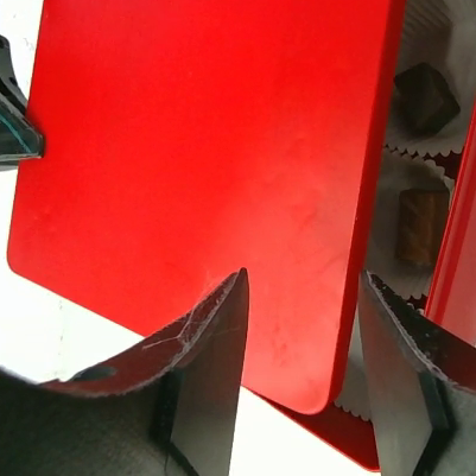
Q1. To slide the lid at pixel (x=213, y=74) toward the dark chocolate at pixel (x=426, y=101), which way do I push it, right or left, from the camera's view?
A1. Right

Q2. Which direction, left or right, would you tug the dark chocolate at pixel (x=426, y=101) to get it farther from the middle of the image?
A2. Right

